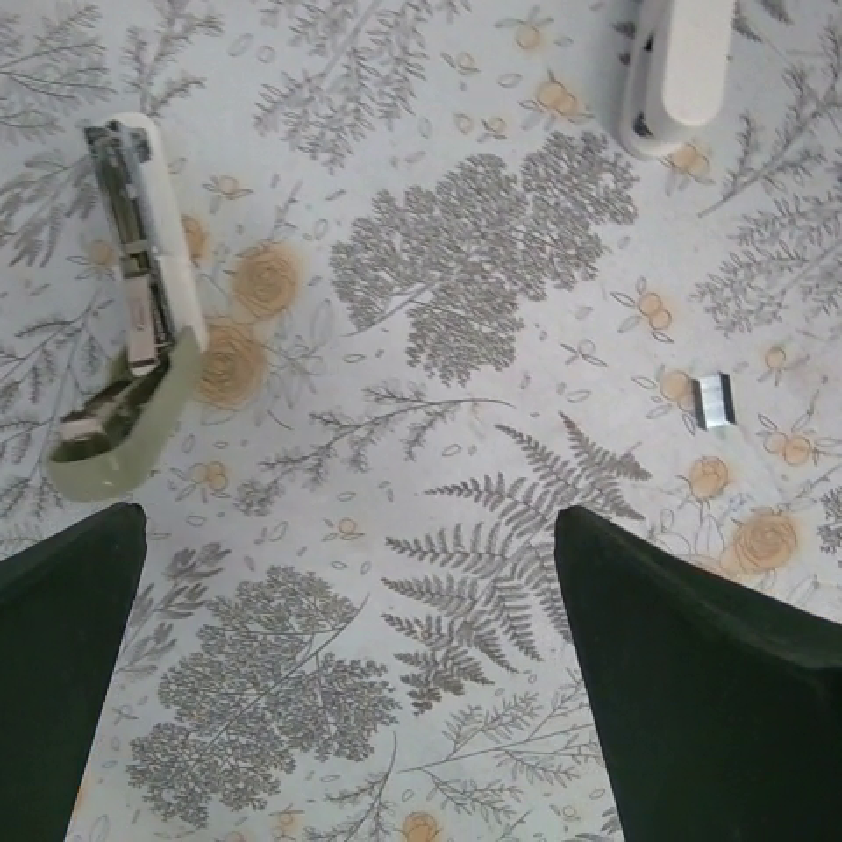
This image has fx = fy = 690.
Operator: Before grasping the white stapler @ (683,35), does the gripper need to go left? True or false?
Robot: False
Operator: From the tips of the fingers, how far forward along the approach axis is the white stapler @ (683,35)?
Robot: 7.0 in
